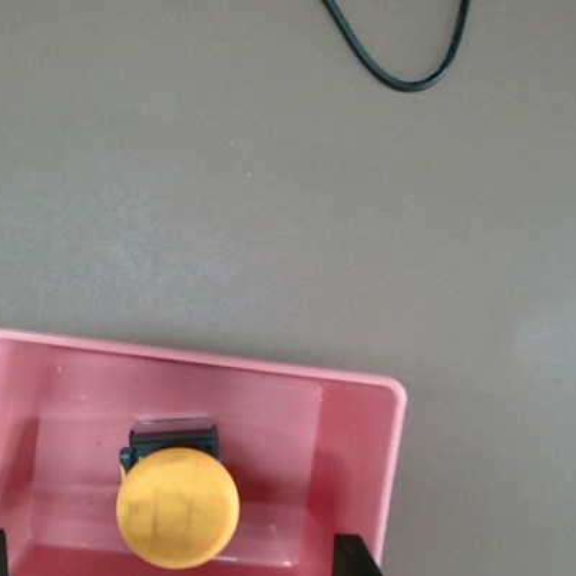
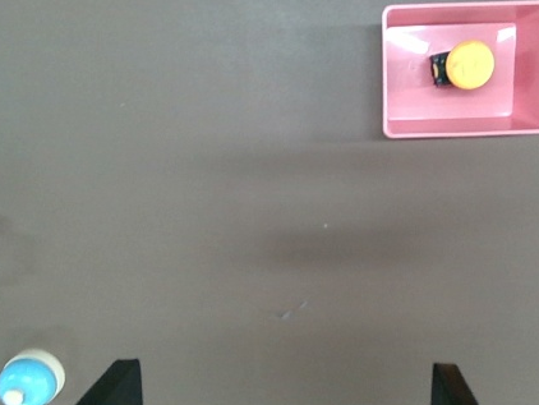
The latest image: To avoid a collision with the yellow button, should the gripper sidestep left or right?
left
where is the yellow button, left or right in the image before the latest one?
left
